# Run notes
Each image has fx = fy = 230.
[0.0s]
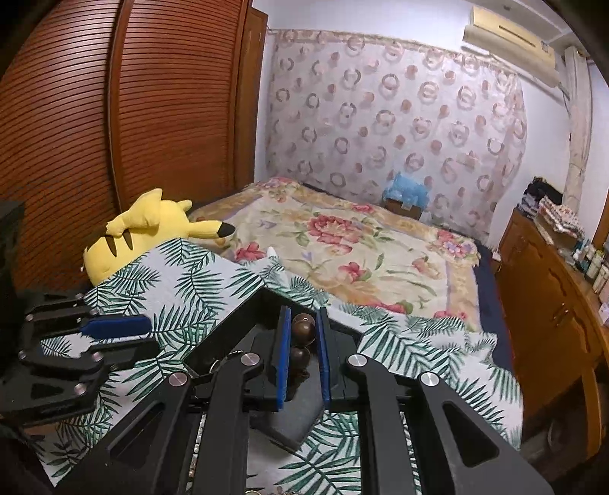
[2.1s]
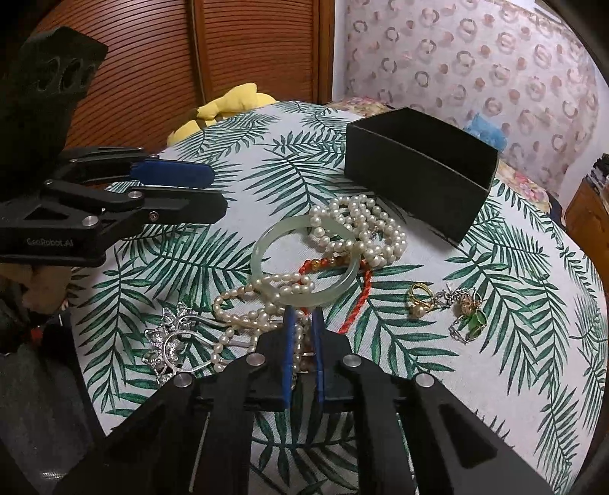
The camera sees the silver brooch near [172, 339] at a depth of 12 centimetres.
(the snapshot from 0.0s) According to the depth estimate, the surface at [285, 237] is 99 centimetres from the camera.
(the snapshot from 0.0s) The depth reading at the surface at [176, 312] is 29 centimetres.
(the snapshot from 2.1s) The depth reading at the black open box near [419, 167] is 15 centimetres.
